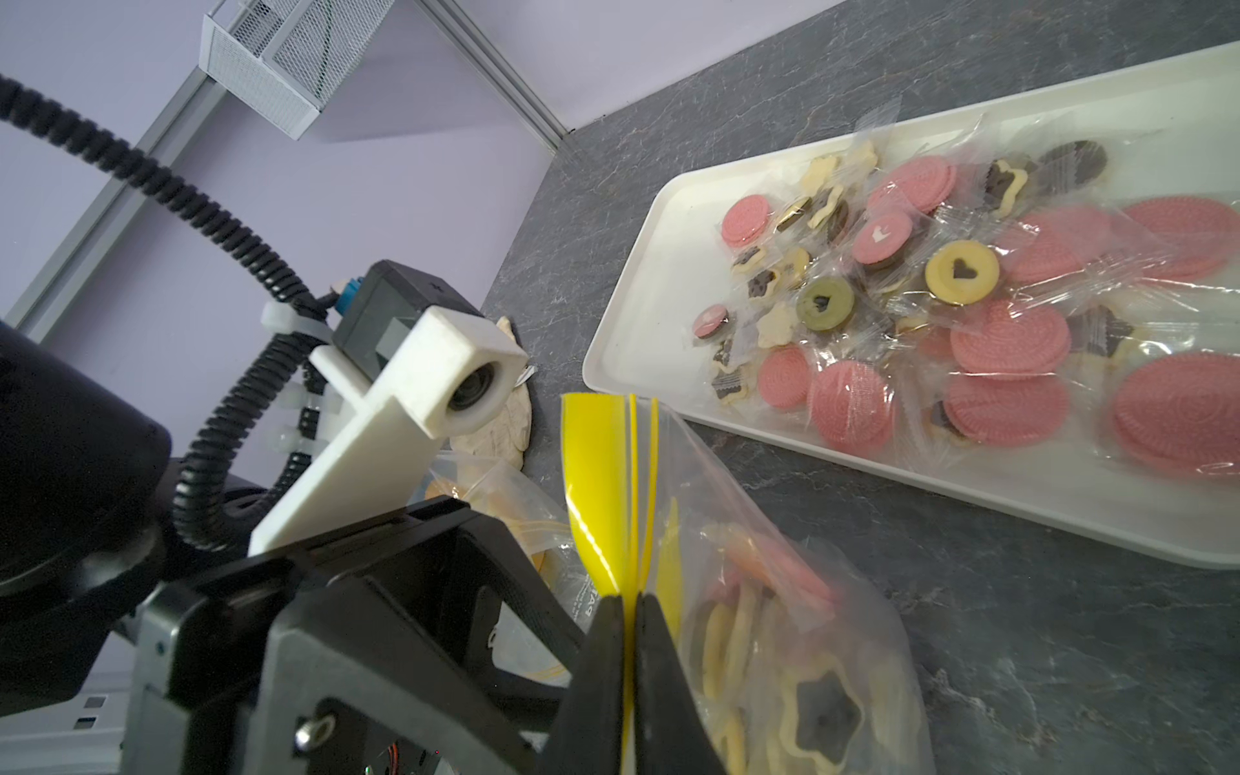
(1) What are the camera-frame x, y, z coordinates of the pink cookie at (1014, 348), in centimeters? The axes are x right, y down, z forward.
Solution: (18.3, -1.2, 20.2)
